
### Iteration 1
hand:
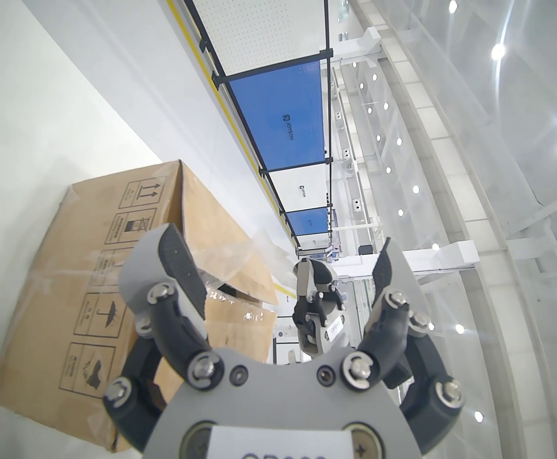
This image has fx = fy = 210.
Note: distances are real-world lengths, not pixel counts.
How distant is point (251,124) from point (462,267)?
5.46 meters

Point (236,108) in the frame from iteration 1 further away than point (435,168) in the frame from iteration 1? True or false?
false

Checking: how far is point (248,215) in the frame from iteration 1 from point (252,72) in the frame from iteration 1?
1.52 meters


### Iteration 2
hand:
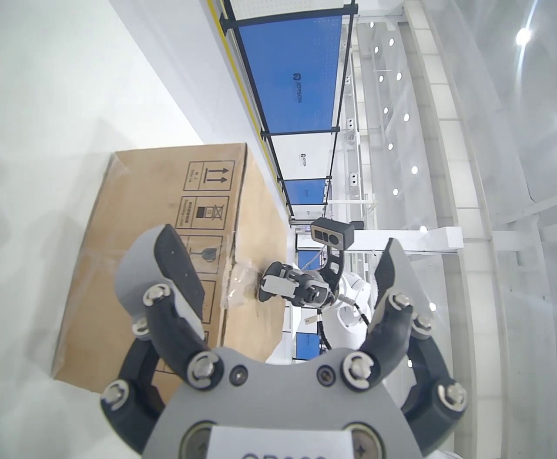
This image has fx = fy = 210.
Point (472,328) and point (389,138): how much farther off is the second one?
2.02 meters

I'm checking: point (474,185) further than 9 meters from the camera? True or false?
false

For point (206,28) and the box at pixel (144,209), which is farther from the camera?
point (206,28)

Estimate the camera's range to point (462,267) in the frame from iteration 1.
4.65 meters

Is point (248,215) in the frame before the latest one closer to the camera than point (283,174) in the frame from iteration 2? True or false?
true

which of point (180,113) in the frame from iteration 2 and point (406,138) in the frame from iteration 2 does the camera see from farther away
point (406,138) in the frame from iteration 2

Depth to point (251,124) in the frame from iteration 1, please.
2.52 meters

